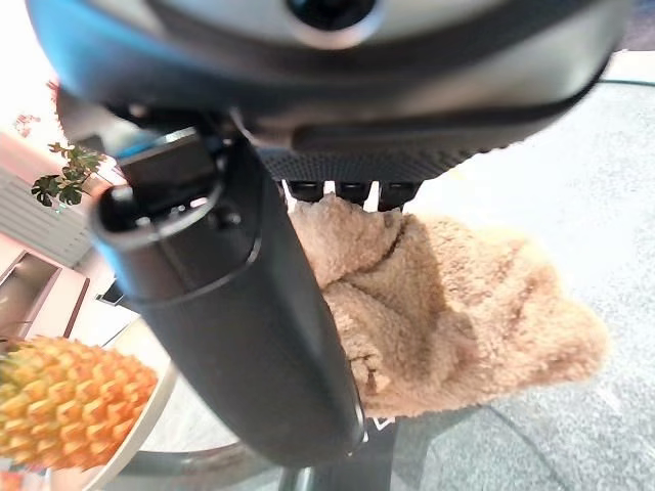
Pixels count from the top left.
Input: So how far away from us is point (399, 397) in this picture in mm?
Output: 107
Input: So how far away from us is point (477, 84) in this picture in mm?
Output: 42
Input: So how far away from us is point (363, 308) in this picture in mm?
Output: 106
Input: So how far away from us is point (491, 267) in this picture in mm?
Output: 117
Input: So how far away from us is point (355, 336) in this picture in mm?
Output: 102
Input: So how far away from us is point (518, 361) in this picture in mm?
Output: 107
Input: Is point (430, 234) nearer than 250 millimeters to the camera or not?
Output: Yes.
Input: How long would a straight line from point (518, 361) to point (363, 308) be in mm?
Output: 56
